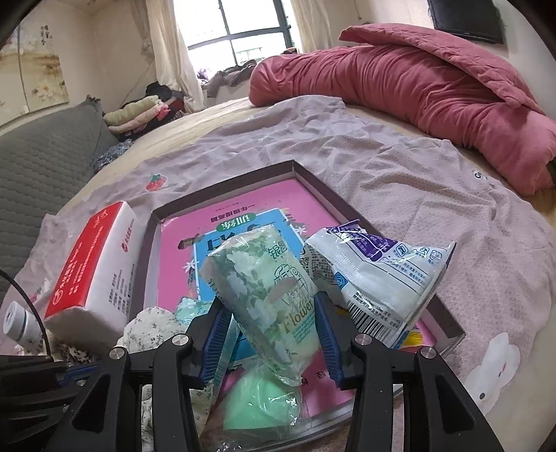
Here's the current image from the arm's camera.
Camera distance of the surface at (194,356), in m?
Answer: 0.067m
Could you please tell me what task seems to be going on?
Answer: Moving a packet into or out of a box
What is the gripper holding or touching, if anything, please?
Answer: A green and white patterned packet
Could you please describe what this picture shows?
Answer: A black two-jawed gripper holds a green and white patterned packet over an open box of assorted packages on a bed, with a rolled reddish-pink quilt and a window behind.
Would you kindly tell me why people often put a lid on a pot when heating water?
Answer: A lid traps heat, so the water boils sooner.
What distance is the green floral tissue pack at (267,291) from the camera at, in m?
Answer: 0.101m
The surface at (318,255) or the rolled pink quilt at (422,86): which one is farther away from the camera?
Answer: The rolled pink quilt at (422,86)
